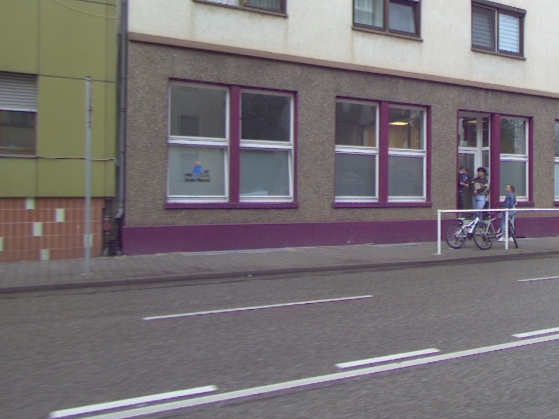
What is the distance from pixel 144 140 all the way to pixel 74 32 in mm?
2383

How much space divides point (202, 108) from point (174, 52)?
5136 mm

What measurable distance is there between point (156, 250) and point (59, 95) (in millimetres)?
3497

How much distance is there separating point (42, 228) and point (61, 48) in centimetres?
338

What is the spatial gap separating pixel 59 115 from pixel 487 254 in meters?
9.69

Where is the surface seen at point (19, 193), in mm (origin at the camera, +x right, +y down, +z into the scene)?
(-4851, -318, 11250)

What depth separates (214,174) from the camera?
1285cm

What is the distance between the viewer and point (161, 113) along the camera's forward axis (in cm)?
1208

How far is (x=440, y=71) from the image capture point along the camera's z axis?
14776mm

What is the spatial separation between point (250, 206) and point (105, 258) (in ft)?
11.0

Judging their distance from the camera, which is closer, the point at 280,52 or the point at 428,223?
the point at 280,52

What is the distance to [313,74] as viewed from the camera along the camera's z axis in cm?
1331

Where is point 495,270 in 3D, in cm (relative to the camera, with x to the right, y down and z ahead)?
(397, 110, 965)

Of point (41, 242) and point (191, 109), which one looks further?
point (191, 109)

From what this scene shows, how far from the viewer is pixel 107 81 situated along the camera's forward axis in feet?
38.2

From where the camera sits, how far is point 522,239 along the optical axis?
14396 millimetres

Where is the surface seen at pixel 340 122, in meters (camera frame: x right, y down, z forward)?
(2.15, -2.95, 18.99)

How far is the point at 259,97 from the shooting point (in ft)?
49.6

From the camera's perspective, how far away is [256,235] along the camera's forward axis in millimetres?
12916

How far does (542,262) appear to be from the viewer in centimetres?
1055

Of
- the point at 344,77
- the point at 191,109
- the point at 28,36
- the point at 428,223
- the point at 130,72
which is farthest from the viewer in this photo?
the point at 191,109

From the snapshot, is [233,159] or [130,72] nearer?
[130,72]

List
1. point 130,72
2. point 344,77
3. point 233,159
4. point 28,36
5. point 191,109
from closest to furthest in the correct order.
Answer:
point 28,36
point 130,72
point 233,159
point 344,77
point 191,109
